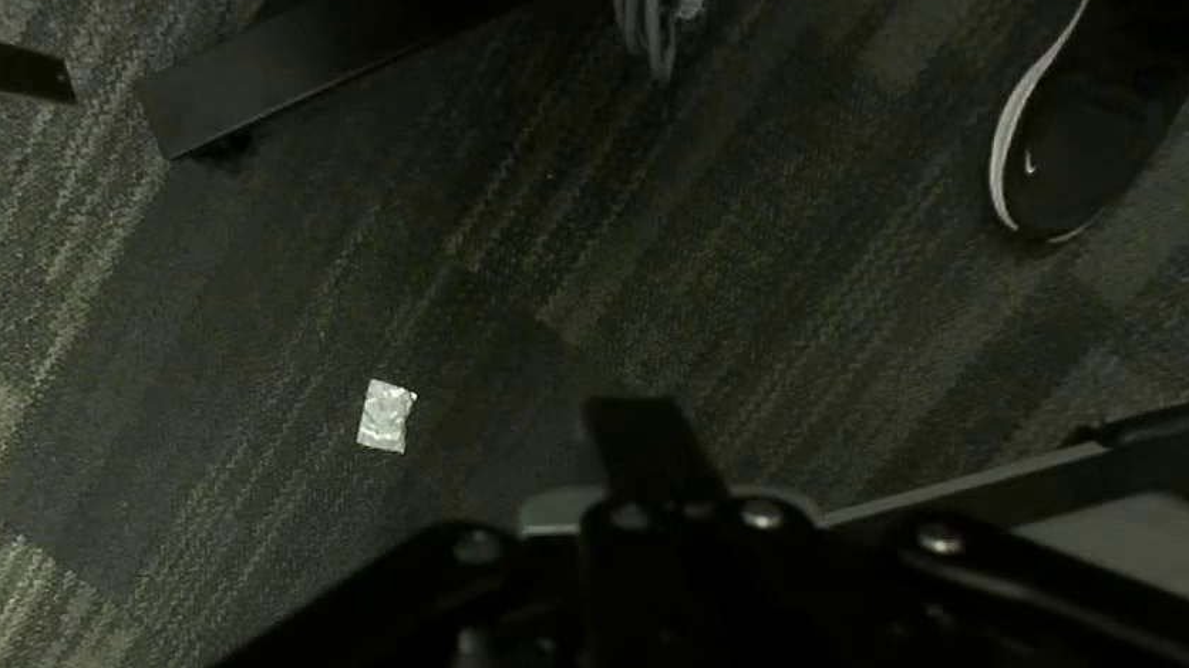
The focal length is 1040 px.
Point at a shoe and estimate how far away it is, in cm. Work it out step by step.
Position in the image: (1104, 90)
Edges: (1056, 41), (1177, 110)
Span in the image = √((1177 − 1056)² + (110 − 41)²) = 139 px
True span ≈ 11.3 cm
Distance = focal length × true span / span in the image = 1040 × 11.3 / 139 = 84.5 cm
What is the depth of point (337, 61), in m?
0.918
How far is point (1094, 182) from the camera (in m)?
0.875
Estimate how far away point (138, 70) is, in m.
1.001
